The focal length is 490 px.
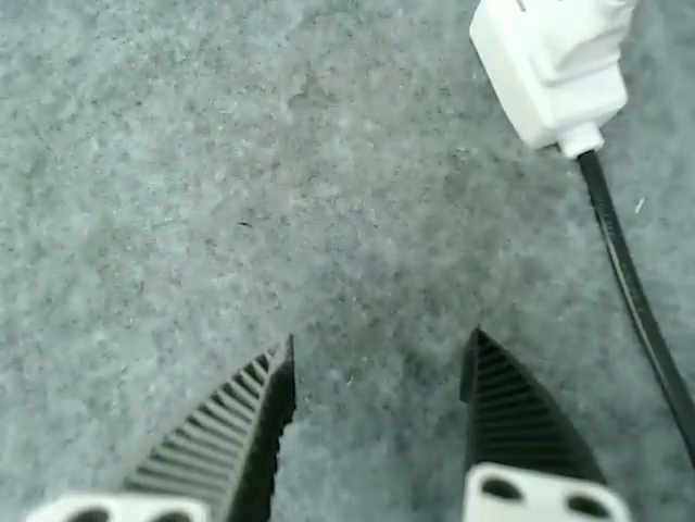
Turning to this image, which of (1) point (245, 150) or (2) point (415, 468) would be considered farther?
(1) point (245, 150)

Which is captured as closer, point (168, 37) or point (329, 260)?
point (329, 260)

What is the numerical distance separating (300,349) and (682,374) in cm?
10.6

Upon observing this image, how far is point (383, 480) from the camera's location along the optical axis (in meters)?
0.137

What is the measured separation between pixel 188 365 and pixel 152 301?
25 mm

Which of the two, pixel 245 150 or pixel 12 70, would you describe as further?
pixel 12 70

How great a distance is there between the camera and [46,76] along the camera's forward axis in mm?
187

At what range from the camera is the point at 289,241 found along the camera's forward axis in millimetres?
158

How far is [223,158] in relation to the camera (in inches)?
6.61

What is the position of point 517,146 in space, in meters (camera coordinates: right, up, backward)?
(0.054, 0.036, -0.154)

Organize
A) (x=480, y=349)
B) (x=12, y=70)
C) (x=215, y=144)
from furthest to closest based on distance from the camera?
(x=12, y=70), (x=215, y=144), (x=480, y=349)

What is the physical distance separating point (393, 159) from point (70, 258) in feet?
0.374

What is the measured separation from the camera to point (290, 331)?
0.494 ft

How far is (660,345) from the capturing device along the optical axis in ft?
0.440

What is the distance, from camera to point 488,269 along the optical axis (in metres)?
0.147

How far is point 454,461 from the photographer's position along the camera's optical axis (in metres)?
0.136

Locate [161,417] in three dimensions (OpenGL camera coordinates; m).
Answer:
(-0.056, -0.047, -0.150)

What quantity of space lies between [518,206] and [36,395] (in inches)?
6.43

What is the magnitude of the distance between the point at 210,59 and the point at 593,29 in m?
0.125

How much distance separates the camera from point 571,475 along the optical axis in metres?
0.078

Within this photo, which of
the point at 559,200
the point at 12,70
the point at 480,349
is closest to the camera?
the point at 480,349

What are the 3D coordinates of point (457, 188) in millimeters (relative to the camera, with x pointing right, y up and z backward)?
(35, 23, -154)
